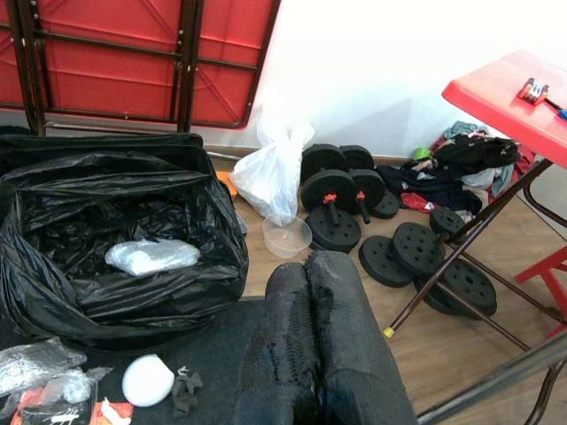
So which is further, the surface at x=516, y=104 or the white round scrap @ x=147, y=378? The white round scrap @ x=147, y=378.
So which is further, the surface at x=223, y=68 or the crumpled white wrapper @ x=151, y=256? The surface at x=223, y=68.
So which is further, the surface at x=370, y=316 or the surface at x=25, y=35? The surface at x=25, y=35.
So which is further, the surface at x=244, y=180 or the surface at x=252, y=360? The surface at x=244, y=180.
What is the direct line distance between the crumpled white wrapper @ x=151, y=256 and the white round scrap @ x=147, y=378? 26.0 centimeters.
Quick check: how far is the surface at x=223, y=68 from the surface at x=25, y=35? 50.4 centimeters.
How far away does the surface at x=428, y=381 sit from the point where this was shot? 102.6 centimeters.
